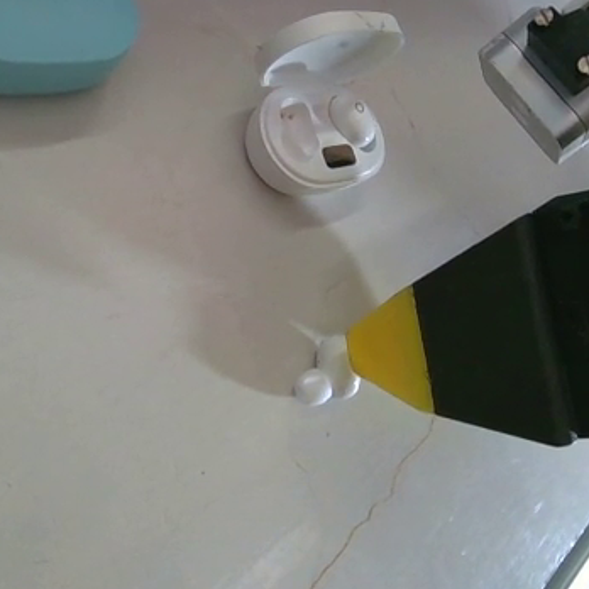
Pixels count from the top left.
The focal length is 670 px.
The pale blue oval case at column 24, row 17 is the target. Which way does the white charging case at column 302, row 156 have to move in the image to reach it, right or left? left
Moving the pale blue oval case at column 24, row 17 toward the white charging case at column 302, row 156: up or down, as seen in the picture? down
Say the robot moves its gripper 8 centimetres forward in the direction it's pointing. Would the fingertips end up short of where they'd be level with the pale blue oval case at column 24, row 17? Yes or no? yes
